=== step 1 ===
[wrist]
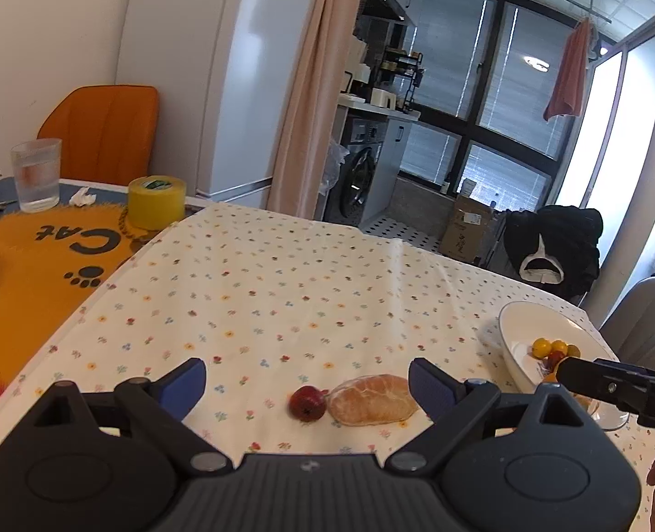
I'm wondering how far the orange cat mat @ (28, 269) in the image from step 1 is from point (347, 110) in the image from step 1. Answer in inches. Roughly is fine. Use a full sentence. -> The Euclidean distance from point (347, 110) in the image from step 1 to the orange cat mat @ (28, 269) in the image from step 1 measures 59 inches.
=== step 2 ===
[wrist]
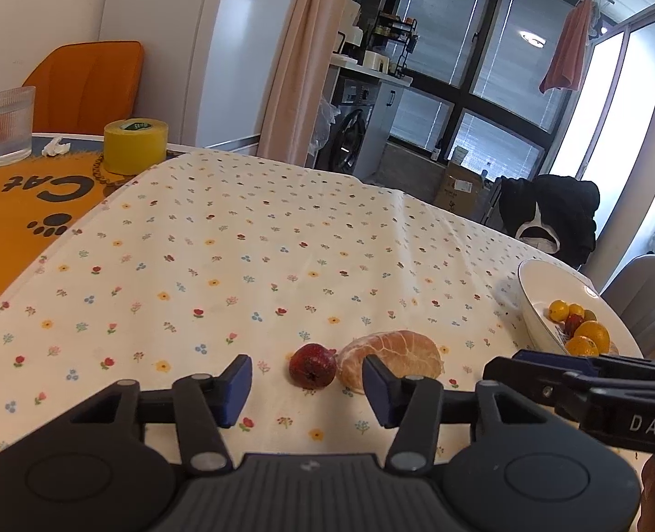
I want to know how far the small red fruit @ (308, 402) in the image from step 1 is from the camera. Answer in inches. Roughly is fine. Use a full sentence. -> In camera coordinates, the small red fruit @ (308, 402) in the image from step 1 has a depth of 8 inches.
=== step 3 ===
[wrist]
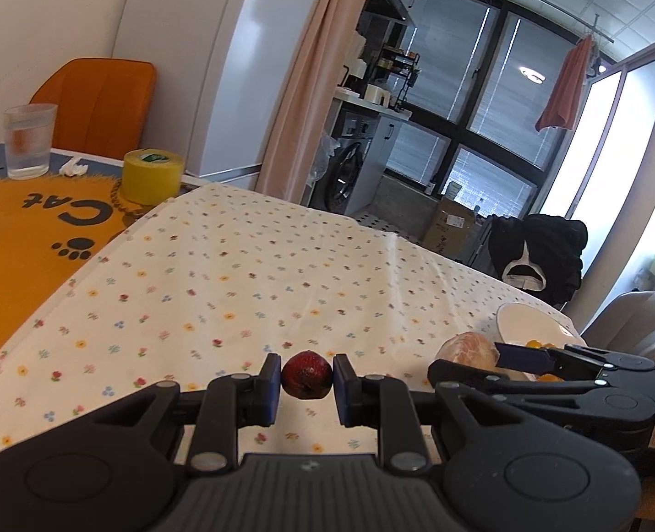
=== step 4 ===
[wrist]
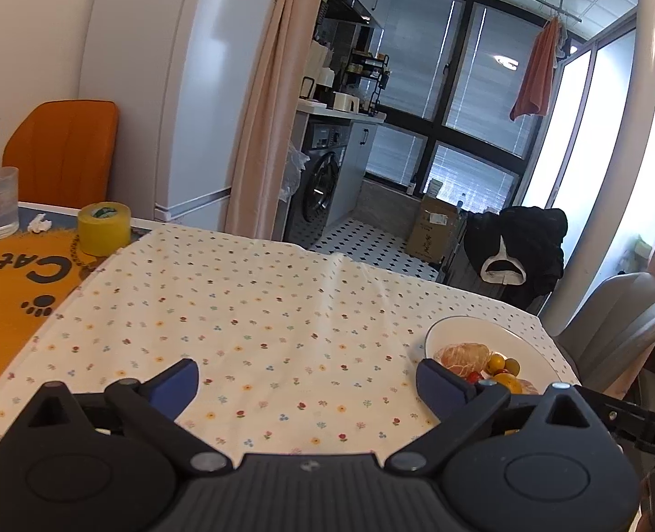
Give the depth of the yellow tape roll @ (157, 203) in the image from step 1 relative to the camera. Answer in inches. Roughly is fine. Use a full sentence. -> The estimated depth of the yellow tape roll @ (157, 203) in the image from step 1 from the camera is 15 inches.
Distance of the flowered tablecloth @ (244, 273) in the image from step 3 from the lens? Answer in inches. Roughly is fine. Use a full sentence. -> The photo places the flowered tablecloth @ (244, 273) in the image from step 3 at a depth of 12 inches.
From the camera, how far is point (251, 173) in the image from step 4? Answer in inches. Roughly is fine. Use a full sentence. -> The camera's distance to point (251, 173) in the image from step 4 comes out to 47 inches.
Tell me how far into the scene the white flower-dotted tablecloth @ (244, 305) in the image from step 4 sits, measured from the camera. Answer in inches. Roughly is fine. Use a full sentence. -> In camera coordinates, the white flower-dotted tablecloth @ (244, 305) in the image from step 4 has a depth of 15 inches.
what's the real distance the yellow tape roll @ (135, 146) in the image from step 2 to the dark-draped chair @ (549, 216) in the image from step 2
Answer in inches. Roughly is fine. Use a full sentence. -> A straight line from the yellow tape roll @ (135, 146) in the image from step 2 to the dark-draped chair @ (549, 216) in the image from step 2 would be 49 inches long.
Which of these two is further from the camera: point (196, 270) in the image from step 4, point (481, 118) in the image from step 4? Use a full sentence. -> In terms of distance to the camera, between point (196, 270) in the image from step 4 and point (481, 118) in the image from step 4 the larger belongs to point (481, 118) in the image from step 4.
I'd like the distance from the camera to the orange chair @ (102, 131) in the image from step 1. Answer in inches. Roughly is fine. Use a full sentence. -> The range from the camera to the orange chair @ (102, 131) in the image from step 1 is 32 inches.
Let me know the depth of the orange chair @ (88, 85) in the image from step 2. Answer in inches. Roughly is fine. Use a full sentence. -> The orange chair @ (88, 85) in the image from step 2 has a depth from the camera of 27 inches.
